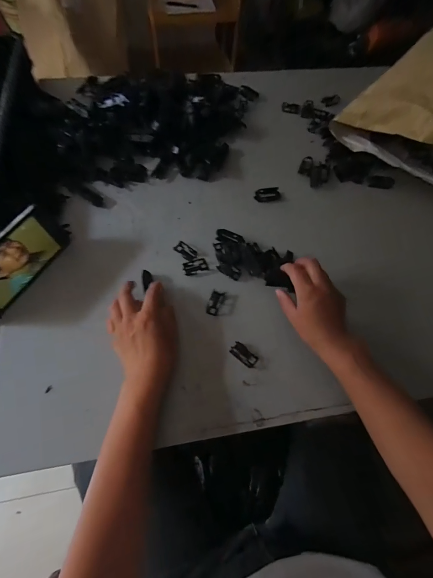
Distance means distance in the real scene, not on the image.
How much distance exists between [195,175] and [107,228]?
0.640ft

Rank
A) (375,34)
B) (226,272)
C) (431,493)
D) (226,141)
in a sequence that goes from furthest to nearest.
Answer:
(375,34) > (226,141) > (226,272) > (431,493)

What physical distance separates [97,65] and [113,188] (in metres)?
1.216

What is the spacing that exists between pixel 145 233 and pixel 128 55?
1331 millimetres

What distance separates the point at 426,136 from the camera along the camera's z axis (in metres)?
0.515

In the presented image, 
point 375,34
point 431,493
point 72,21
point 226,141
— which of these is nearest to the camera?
point 431,493

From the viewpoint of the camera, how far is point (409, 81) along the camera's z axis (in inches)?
22.80

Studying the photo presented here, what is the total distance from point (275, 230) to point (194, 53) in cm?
145.0

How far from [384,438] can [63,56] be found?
5.615ft

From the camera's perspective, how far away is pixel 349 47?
5.550 ft

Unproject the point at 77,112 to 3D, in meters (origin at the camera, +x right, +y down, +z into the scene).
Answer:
(-0.267, -0.339, 0.570)

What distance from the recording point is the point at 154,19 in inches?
51.31

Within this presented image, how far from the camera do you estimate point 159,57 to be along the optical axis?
4.603ft

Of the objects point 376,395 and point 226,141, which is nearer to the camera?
point 376,395

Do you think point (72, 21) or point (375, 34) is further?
point (375, 34)

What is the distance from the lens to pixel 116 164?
56.7 cm

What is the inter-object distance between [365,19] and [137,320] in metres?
2.087

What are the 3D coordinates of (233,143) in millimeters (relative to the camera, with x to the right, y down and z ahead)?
(35, -297, 606)

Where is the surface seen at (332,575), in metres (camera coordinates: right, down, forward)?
(0.137, 0.338, 0.350)

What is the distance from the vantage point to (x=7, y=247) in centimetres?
41.0

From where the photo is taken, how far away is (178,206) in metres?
0.538

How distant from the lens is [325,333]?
0.382 meters

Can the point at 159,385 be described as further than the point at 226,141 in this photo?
No
